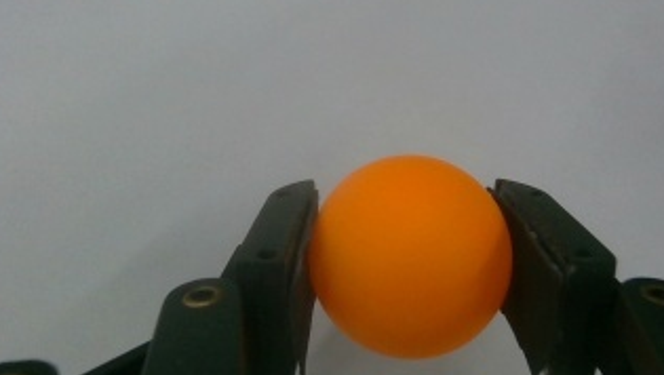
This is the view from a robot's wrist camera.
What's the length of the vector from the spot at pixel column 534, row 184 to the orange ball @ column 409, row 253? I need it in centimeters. 11.9 cm
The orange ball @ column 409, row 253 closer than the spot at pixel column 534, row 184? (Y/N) Y
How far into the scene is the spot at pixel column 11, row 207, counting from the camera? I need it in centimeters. 14.7 cm
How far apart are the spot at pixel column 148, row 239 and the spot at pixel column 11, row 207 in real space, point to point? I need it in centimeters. 4.3 cm
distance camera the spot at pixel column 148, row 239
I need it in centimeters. 14.6 cm
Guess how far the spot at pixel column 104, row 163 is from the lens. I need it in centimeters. 15.8 cm
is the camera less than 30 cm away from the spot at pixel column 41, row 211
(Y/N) Y
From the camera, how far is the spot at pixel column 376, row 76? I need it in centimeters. 19.0 cm
